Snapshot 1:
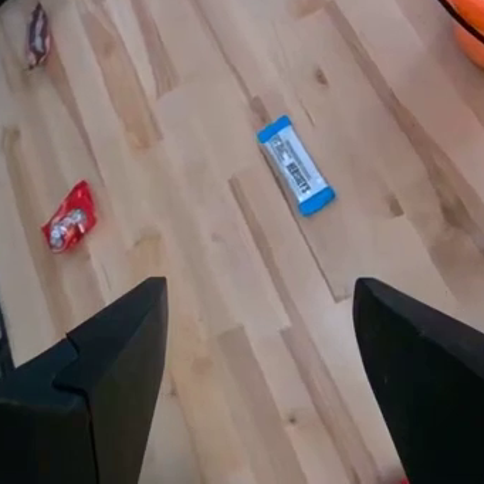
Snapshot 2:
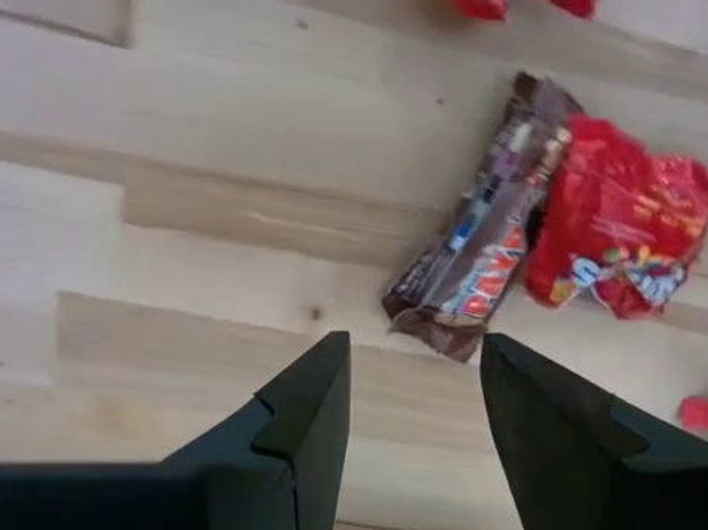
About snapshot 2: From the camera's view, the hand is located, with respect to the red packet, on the left.
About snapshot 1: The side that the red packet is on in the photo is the left.
